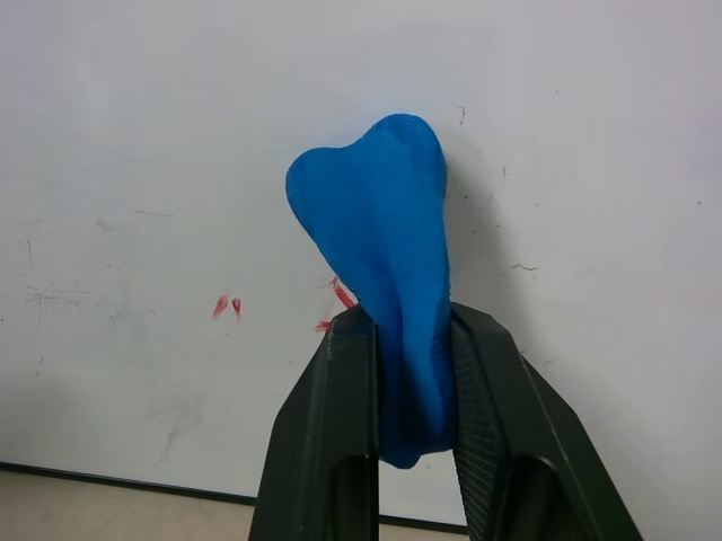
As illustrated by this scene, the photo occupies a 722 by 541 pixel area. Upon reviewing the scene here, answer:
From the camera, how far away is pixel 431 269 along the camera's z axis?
0.085m

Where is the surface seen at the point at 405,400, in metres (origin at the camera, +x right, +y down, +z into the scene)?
(0.009, 0.024, 0.082)

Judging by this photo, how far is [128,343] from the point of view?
0.153m

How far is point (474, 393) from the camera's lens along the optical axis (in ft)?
0.231

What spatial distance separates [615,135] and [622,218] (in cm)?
2.0

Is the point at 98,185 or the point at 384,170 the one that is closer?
the point at 384,170

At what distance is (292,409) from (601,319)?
0.093 metres

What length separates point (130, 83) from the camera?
0.116 meters

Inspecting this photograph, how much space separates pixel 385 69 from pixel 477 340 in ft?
0.226

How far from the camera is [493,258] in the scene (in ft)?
0.389

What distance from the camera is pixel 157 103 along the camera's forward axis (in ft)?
0.382

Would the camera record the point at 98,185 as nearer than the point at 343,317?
No

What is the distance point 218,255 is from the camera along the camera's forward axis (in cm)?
13.1

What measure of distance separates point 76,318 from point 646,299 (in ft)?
0.583

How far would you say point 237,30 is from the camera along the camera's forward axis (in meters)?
0.107

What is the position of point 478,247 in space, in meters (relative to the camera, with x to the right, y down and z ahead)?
(0.033, -0.006, 0.118)

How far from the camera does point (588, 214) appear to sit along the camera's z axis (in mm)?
111

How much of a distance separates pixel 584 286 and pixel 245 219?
0.308 feet

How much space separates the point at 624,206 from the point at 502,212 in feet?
0.095

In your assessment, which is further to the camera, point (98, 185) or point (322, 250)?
point (98, 185)

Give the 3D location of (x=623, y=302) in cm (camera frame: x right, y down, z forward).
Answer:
(7.1, 0.9, 11.8)
